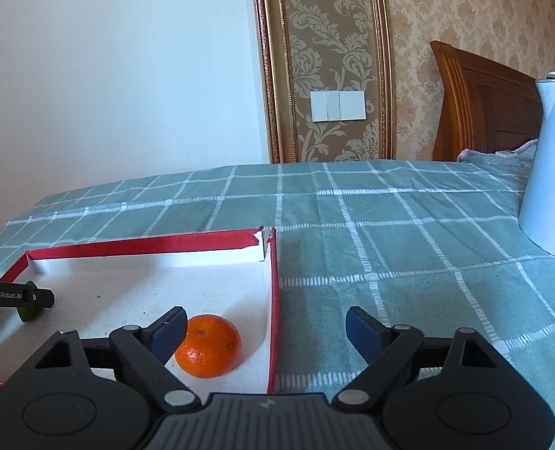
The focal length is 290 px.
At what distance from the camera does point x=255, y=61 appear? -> Point x=255, y=61 sits about 0.731 m away.
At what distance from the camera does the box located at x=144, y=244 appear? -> The box located at x=144, y=244 sits about 0.280 m away.
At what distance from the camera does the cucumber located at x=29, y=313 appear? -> The cucumber located at x=29, y=313 sits about 0.205 m away.
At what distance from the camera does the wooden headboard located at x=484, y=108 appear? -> The wooden headboard located at x=484, y=108 sits about 0.842 m away.
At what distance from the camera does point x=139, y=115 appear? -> Point x=139, y=115 sits about 0.737 m away.
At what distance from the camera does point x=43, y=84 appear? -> Point x=43, y=84 sits about 0.597 m away.
